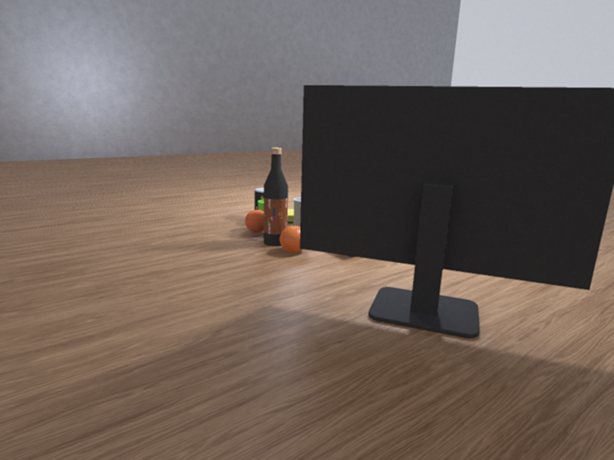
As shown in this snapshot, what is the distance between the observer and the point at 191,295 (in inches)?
37.89

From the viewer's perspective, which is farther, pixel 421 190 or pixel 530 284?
pixel 530 284

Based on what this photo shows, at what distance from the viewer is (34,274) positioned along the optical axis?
105.7 cm

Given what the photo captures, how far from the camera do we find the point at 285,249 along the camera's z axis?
49.73 inches

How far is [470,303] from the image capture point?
3.076 ft

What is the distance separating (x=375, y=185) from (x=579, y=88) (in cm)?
38.8

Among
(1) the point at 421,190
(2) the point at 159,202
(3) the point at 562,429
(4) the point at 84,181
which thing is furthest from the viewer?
(4) the point at 84,181

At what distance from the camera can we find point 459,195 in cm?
82.7

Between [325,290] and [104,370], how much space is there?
50.4 centimetres

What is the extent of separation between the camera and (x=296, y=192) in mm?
2205

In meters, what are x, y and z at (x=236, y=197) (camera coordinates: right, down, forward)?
(-0.338, -0.157, 2.030)

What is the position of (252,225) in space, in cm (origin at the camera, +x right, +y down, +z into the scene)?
(-18.6, -1.7, 143.2)

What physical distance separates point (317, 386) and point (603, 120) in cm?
65.4

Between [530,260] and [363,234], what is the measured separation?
1.079 ft

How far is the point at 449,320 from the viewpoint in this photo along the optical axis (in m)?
0.862

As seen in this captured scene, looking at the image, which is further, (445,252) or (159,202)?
(159,202)

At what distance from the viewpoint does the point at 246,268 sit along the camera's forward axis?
1133 mm
